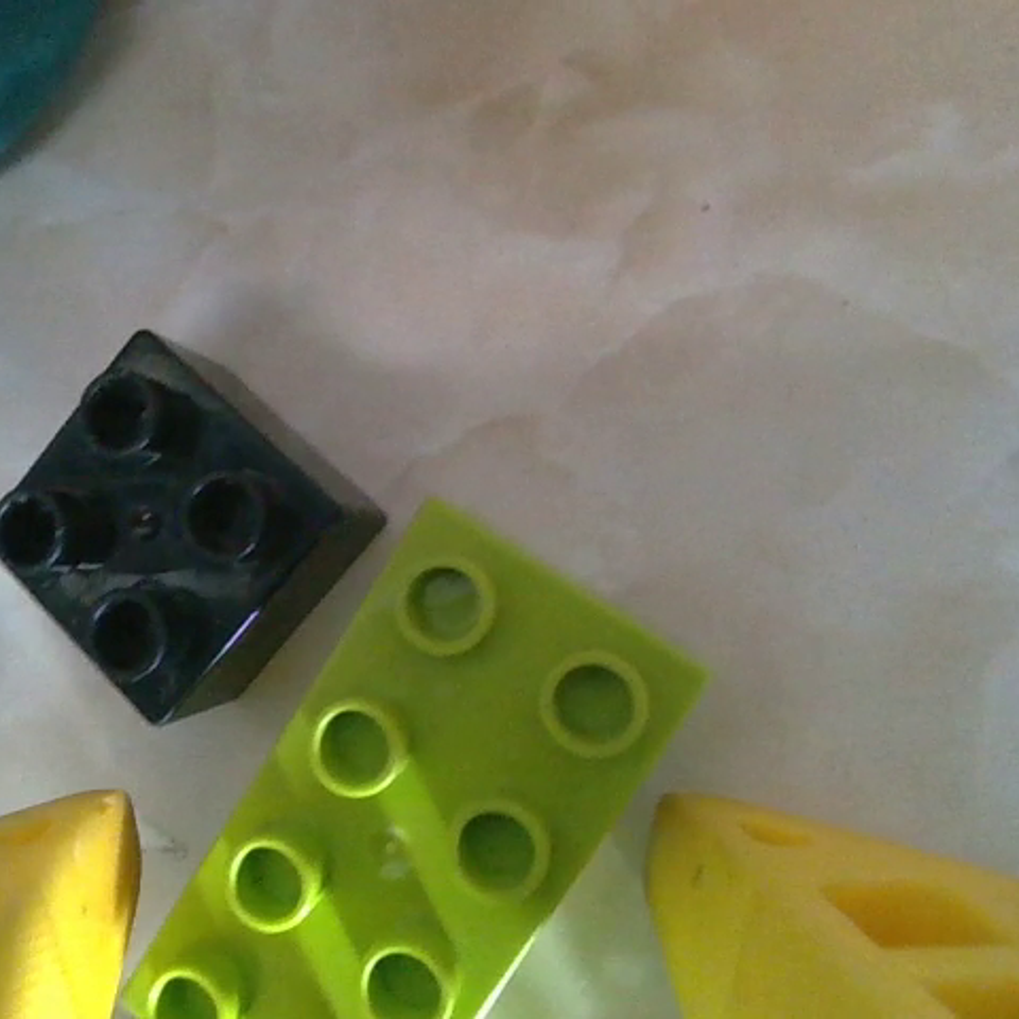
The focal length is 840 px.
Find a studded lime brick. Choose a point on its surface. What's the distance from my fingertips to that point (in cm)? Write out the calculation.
Where the fingertips would meet: at (400, 834), depth ≈ 9.3 cm
Studded lime brick: at (487, 716), depth ≈ 7.8 cm
Ahead = object depth - fingertip depth = 7.8 - 9.3 = -1.5 cm
Right of the fingertips ≈ 0.8 cm
Down from the fingertips ≈ -1.7 cm
Total distance = sqrt(ahead^2 + right^2 + down^2) = sqrt((-1.5)^2 + 0.8^2 + (-1.7)^2) = 2.4 cm
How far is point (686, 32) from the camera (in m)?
0.097
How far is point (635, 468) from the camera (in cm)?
9.6
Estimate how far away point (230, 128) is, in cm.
11.1
